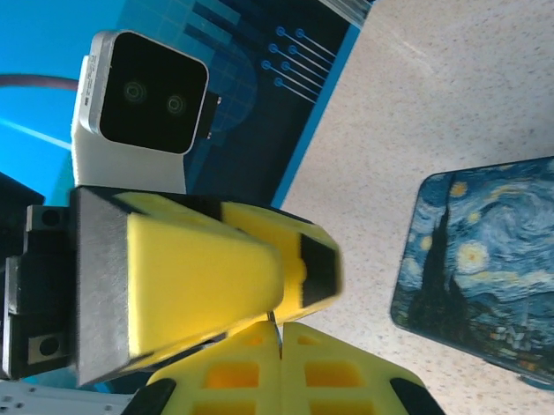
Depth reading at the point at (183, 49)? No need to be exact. ~66 cm
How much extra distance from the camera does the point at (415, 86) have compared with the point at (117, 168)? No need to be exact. ~33 cm
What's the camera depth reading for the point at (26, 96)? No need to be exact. ~59 cm
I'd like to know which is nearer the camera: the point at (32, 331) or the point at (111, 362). the point at (111, 362)
